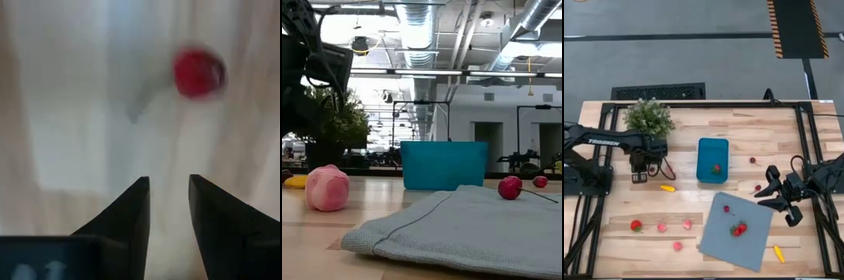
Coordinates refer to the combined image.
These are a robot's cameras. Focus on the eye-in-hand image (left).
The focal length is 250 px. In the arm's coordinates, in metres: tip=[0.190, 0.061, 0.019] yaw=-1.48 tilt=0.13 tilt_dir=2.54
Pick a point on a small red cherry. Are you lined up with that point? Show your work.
Small red cherry: at (198, 74)
Going straight down, the gripper lands at: (168, 148)
Offset right in the picture ≈ 0.013 m
Offset up in the picture ≈ 0.042 m
Picture right, in the arm's axes = (cos(yaw), sin(yaw)) = (cos(-1.48), sin(-1.48)) = (0.091, -0.996)
Picture up, in the arm's axes = (-sin(yaw), cos(yaw)) = (0.996, 0.091)
Move = offset right × picture right + offset up × picture up = 0.013 × (0.091, -0.996) + 0.042 × (0.996, 0.091) = (0.043, -0.009) m
Target = tip + move = (0.190, 0.061) + (0.043, -0.009) = (0.233, 0.052) m
Distance to move = √(0.043² + (-0.009)²) = 0.044 m
Lined up (within 0.02 m)? 0.044 ≥ 0.02, so no
